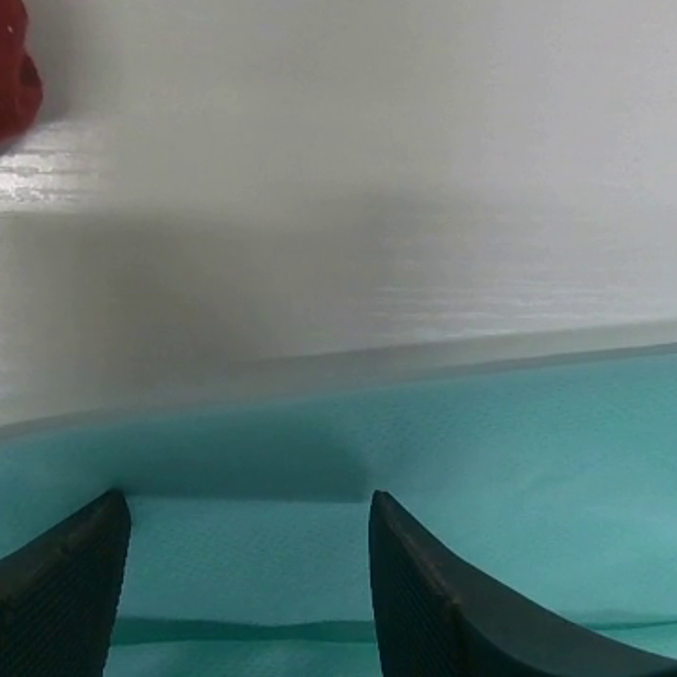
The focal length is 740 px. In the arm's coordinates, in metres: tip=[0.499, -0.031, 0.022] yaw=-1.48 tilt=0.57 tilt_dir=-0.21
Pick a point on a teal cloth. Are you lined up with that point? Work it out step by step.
Teal cloth: pixel (573, 472)
Spot straight below the gripper: (238, 486)
Offset right in the picture ≈ 0.076 m
Offset up in the picture ≈ -0.001 m
Picture right, in the arm's axes = (cos(yaw), sin(yaw)) = (cos(-1.48), sin(-1.48)) = (0.091, -0.996)
Picture up, in the arm's axes = (-sin(yaw), cos(yaw)) = (0.996, 0.091)
Move = offset right × picture right + offset up × picture up = 0.076 × (0.091, -0.996) + (-0.001) × (0.996, 0.091) = (0.006, -0.076) m
New position = tip + move = (0.499, -0.031) + (0.006, -0.076) = (0.505, -0.107) m
Length of the move = √(0.006² + (-0.076)²) = 0.076 m
Lined up (within 0.02 m)? 0.076 ≥ 0.02, so no
